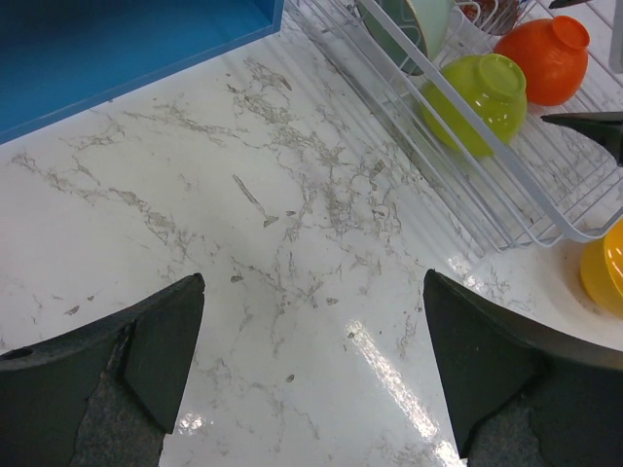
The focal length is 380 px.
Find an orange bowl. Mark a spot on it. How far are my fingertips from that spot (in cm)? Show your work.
Where the fingertips would meet: pixel (312, 282), depth ~ 14.9 cm
Orange bowl: pixel (548, 49), depth ~ 41.6 cm
Forward = object depth - fingertip depth = 41.6 - 14.9 = 26.7 cm
Right of the fingertips ~ 25.7 cm
Down from the fingertips ~ -22.4 cm
Total distance = sqrt(forward**2 + right**2 + down**2) = sqrt(26.7**2 + 25.7**2 + (-22.4)**2) = 43.3 cm
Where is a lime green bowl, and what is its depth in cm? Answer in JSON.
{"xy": [490, 82], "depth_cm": 35.4}
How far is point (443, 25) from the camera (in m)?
0.341
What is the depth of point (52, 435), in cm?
6.6
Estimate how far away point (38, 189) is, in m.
0.319
